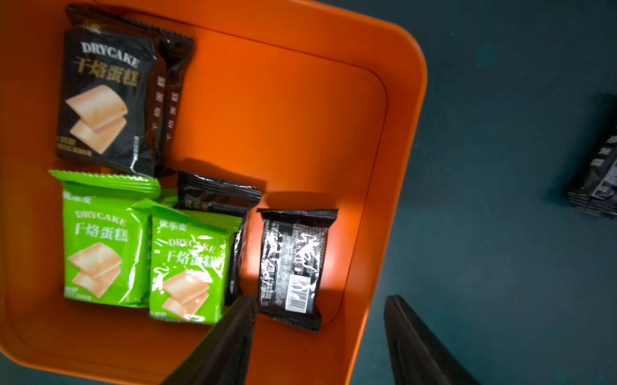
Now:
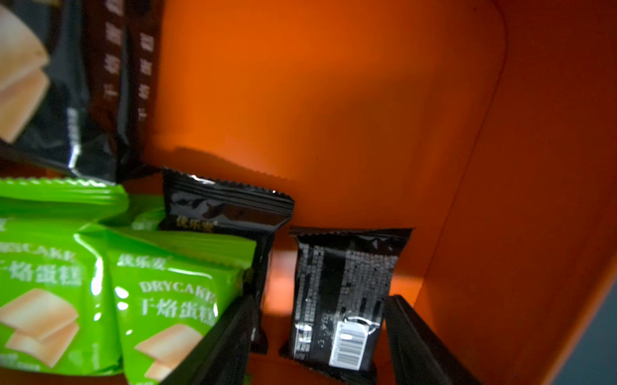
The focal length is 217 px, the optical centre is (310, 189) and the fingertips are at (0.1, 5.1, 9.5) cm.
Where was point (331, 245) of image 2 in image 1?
[284, 220]
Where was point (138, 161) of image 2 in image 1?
[163, 165]
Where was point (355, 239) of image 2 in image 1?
[300, 216]
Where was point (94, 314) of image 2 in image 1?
[131, 262]
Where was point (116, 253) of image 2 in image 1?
[158, 219]
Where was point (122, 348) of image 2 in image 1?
[150, 285]
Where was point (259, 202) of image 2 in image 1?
[238, 192]
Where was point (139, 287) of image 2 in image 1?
[168, 243]
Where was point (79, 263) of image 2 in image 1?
[127, 227]
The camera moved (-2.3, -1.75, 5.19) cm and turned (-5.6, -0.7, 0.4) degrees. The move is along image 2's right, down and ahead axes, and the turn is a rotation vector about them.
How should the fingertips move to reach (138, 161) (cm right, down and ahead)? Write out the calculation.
Match in image 1: (163, 165)
Lens distortion: small
Without the rotation = (163, 165) rotated by (5.6, 0.7, -0.4) degrees = (164, 145)
Shift in x = 164 - 138 = 26 px
Pixels from centre = 164 - 310 = -146 px
Depth = (focal length * move right - pixels from centre * move ahead) / shift = (217 * (-2.3) - (-146) * 5.19) / 26 = (-499.1 - (-757.74)) / 26 = 258.64 / 26 = 9.9 cm
Right of the camera = (x - centre x) * depth / focal length = (138 - 310) * 9.9 / 217 = -7.8 cm
Down from the camera = (y - centre y) * depth / focal length = (161 - 189) * 9.9 / 217 = -1.3 cm
Offset = (right, down, depth) - fingertips = (-7.8, -1.3, 9.9) - (0.1, 5.1, 9.5) = (-7.9, -6.4, 0.4) cm
Would the fingertips close on that exact spot? no
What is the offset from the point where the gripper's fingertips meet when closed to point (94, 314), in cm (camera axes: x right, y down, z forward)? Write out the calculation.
Match in image 1: (131, 262)
Lens distortion: small
Without the rotation = (131, 262) rotated by (5.6, 0.7, -0.4) degrees = (141, 240)
Shift in y = 240 - 314 = -74 px
Pixels from centre = 240 - 189 = 51 px
Depth = (focal length * move down - pixels from centre * move ahead) / shift = (217 * (-1.75) - 51 * 5.19) / (-74) = (-379.75 - 264.69) / (-74) = -644.44 / (-74) = 8.7 cm
Right of the camera: about -8.8 cm
Down from the camera: about 4.7 cm
Offset = (right, down, depth) - fingertips = (-8.8, 4.7, 8.7) - (0.1, 5.1, 9.5) = (-8.9, -0.4, -0.8) cm
Would the fingertips close on that exact spot? no
